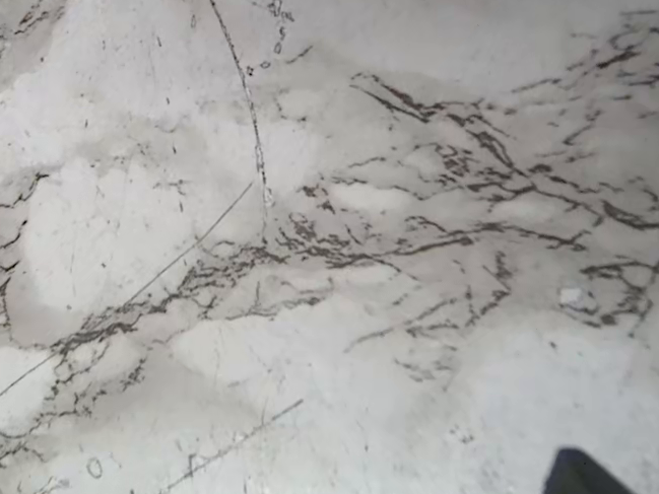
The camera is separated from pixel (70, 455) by 22 cm.
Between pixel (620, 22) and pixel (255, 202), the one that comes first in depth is pixel (620, 22).
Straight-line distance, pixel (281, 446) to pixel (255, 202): 6 cm.
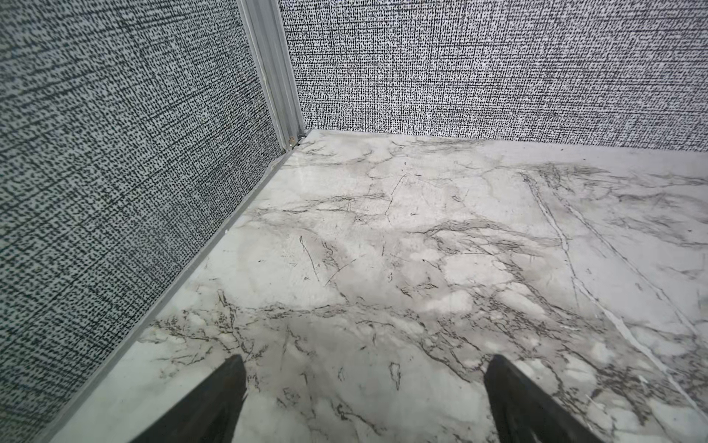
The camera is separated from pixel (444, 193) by 30 cm.
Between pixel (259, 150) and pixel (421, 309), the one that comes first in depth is pixel (421, 309).
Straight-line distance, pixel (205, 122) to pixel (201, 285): 21 cm.
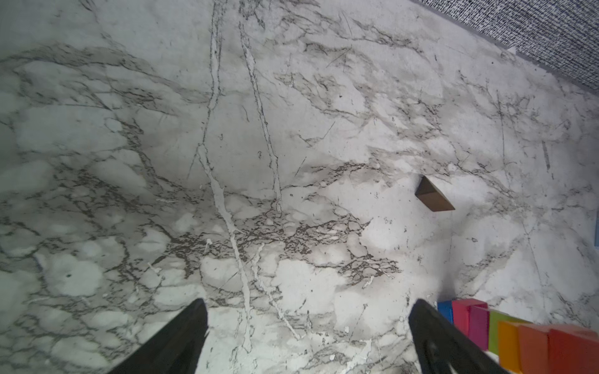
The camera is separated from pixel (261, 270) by 17 cm.
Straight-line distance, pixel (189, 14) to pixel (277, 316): 26 cm.
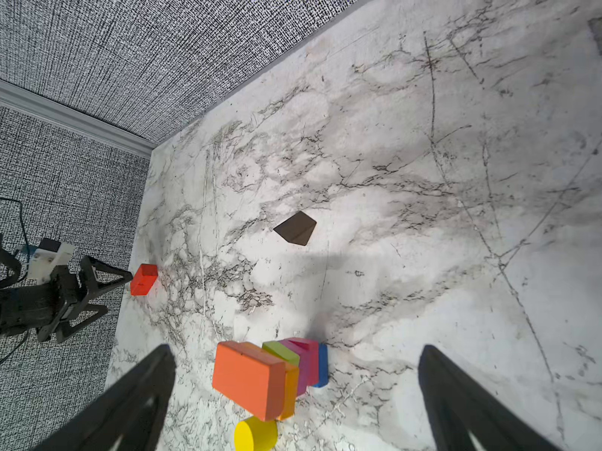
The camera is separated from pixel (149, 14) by 37 cm.
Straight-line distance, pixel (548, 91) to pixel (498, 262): 11 cm.
